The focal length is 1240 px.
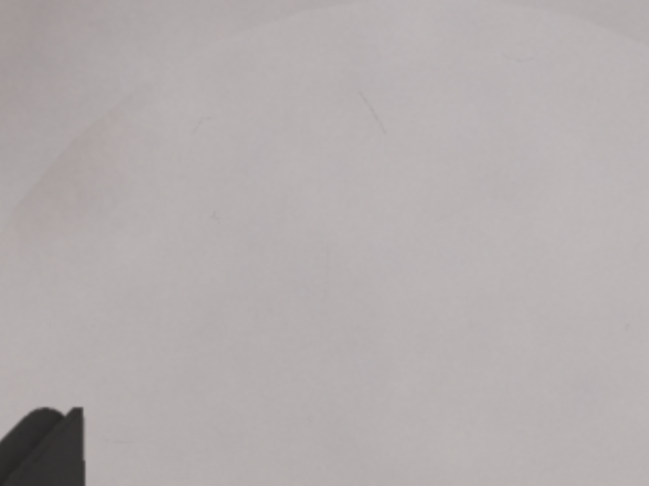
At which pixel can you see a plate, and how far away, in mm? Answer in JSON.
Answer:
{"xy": [415, 146], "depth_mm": 187}

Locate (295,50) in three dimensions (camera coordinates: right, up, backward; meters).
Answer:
(-0.004, 0.029, -0.185)

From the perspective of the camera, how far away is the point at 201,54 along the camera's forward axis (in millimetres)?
186

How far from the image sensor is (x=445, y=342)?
192 millimetres

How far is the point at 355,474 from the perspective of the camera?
0.643 feet

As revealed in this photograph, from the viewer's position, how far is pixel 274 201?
0.189 metres

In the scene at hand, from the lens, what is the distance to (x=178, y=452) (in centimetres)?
19.6

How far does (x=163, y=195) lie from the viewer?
18.9cm

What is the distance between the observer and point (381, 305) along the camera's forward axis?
19.1 centimetres

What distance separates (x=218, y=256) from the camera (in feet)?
0.626
